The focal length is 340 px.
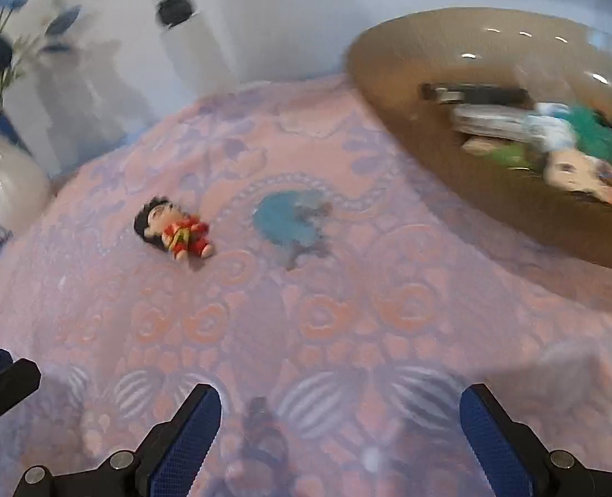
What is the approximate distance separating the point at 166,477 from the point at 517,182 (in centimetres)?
12.3

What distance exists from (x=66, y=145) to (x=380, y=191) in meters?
0.54

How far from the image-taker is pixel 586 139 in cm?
13.1

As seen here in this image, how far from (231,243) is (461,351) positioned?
0.14 meters

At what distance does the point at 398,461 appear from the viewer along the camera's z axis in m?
0.10

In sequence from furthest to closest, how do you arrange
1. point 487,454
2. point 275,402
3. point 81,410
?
point 81,410 > point 275,402 > point 487,454

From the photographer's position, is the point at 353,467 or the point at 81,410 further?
the point at 81,410

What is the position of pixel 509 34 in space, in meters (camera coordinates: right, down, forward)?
(0.154, -0.180, 0.199)

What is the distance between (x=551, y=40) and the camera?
7.37 inches

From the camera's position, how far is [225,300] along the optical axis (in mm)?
170

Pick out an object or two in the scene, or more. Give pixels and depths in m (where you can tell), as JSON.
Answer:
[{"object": "ribbed bronze bowl", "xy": [481, 194], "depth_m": 0.106}, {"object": "white post", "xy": [188, 31], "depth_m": 0.260}, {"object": "white vase", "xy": [5, 180]}, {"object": "flat blue toy", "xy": [291, 225], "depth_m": 0.175}, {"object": "red outfit", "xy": [174, 232], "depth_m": 0.192}, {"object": "patterned pink cloth", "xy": [333, 335], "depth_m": 0.140}]

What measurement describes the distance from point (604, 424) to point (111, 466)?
0.16 m

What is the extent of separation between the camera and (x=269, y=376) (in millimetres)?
136

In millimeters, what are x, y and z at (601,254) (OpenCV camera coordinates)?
(99, -2, 84)

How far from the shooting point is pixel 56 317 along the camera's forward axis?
0.21 metres

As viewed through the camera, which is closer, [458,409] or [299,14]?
[458,409]

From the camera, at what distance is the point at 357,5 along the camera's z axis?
30.0cm

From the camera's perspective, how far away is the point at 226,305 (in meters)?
0.17
